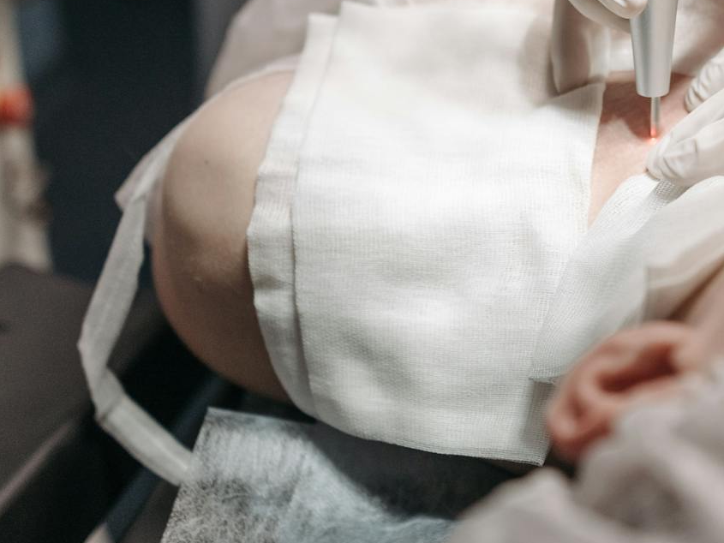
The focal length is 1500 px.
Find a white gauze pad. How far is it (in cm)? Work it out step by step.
Location: (437, 225)
Endpoints: (421, 449), (453, 5)
Size in pixels = sqrt((453 - 421)^2 + (449 - 5)^2) = 445 px
Actual size ≈ 16.3 cm
Distance = focal length * actual size / size in pixels = 1500 * 16.3 / 445 = 54.9 cm
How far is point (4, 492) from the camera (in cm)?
59.5
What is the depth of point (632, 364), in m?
0.443
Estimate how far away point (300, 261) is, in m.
0.550
